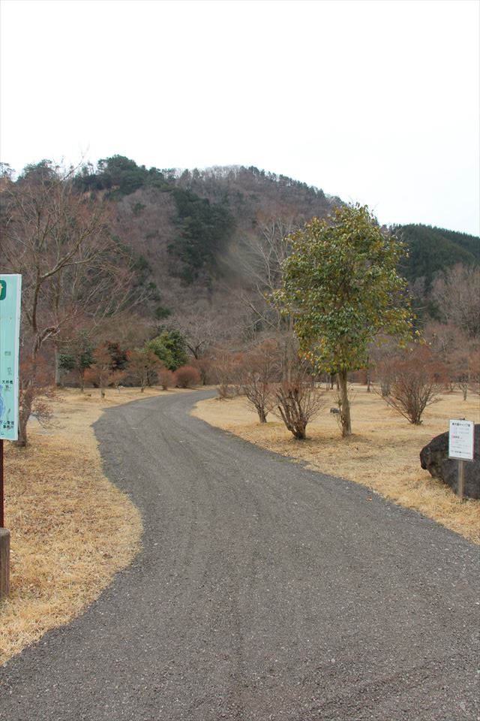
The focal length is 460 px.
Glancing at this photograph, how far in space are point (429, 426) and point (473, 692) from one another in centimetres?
1182

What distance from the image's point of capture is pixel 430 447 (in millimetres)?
6445

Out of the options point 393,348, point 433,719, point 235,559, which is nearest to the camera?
point 433,719

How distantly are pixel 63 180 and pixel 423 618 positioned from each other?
42.6ft

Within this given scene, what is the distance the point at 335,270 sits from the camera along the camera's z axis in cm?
997

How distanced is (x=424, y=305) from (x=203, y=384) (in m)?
28.7

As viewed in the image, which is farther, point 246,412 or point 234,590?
point 246,412

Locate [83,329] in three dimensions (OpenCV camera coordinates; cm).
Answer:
(-957, -191, 2827)

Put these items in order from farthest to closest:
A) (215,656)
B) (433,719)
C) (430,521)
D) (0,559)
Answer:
(430,521) > (0,559) > (215,656) > (433,719)

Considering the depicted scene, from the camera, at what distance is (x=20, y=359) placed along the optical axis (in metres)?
8.60

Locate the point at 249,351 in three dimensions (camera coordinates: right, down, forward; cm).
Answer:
(54, -54, 2669)

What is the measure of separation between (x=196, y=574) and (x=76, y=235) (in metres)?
13.9

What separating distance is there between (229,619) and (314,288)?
27.4ft

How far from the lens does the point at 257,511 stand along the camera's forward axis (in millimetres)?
5293

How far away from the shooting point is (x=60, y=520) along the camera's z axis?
4.84 metres

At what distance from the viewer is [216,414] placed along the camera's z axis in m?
18.0

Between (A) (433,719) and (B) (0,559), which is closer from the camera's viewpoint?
(A) (433,719)

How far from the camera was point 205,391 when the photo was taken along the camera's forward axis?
3403 centimetres

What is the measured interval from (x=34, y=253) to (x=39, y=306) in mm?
14660

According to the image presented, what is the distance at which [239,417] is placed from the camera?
1762 centimetres

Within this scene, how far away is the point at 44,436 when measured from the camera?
9875 millimetres

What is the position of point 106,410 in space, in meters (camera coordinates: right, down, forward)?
(-5.20, 1.95, 18.03)

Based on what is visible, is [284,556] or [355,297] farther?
[355,297]
